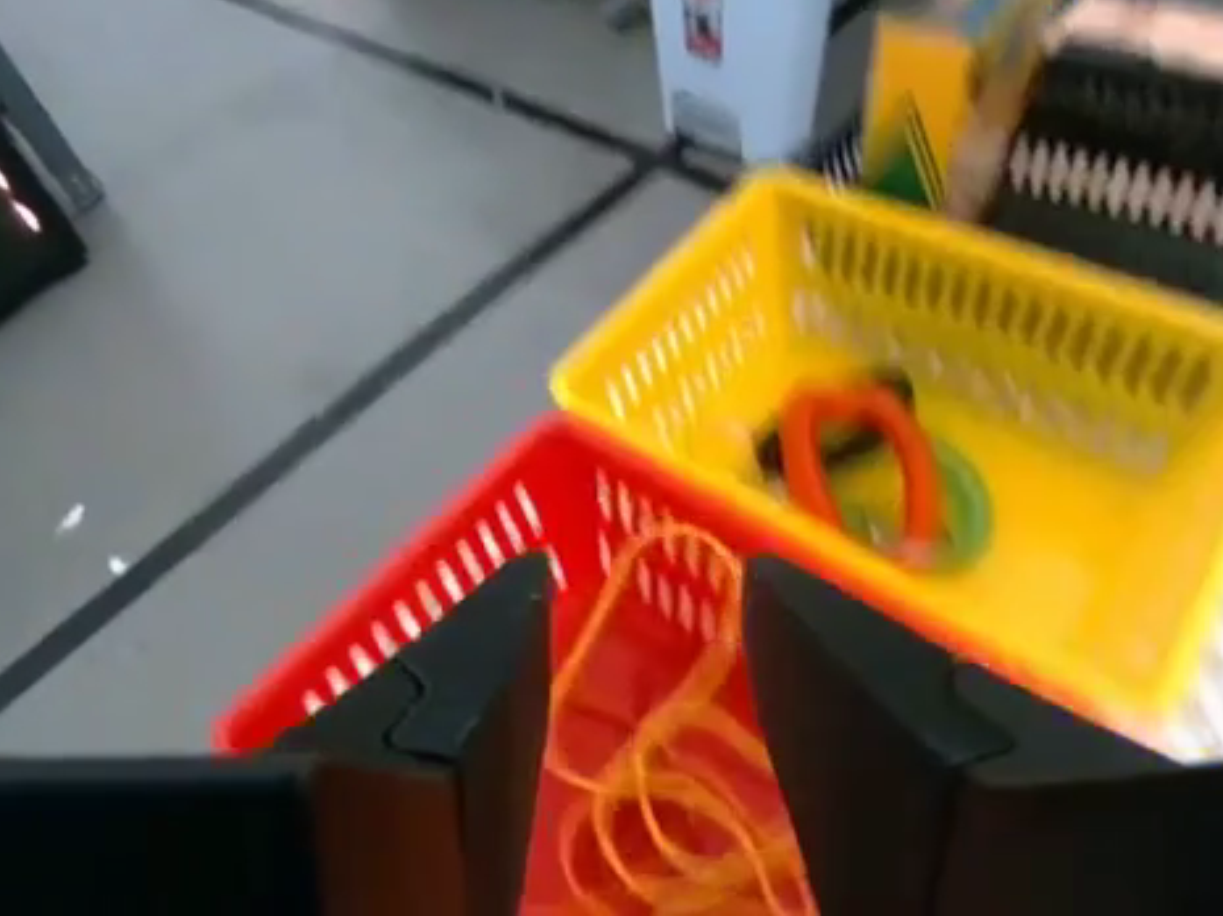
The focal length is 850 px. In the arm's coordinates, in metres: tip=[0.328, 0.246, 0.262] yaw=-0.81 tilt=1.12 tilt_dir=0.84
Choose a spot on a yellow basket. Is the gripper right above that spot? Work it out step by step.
Yellow basket: at (1121, 398)
Going straight down, the gripper lands at: (708, 888)
Offset right in the picture ≈ 0.128 m
Offset up in the picture ≈ 0.110 m
Picture right, in the arm's axes = (cos(yaw), sin(yaw)) = (cos(-0.81), sin(-0.81)) = (0.689, -0.724)
Picture up, in the arm's axes = (-sin(yaw), cos(yaw)) = (0.724, 0.689)
Move = offset right * picture right + offset up * picture up = 0.128 * (0.689, -0.724) + 0.110 * (0.724, 0.689) = (0.168, -0.017) m
New position = tip + move = (0.328, 0.246) + (0.168, -0.017) = (0.496, 0.229) m
Length of the move = sqrt(0.168^2 + (-0.017)^2) = 0.169 m
Lined up (within 0.02 m)? 0.169 >= 0.02, so no
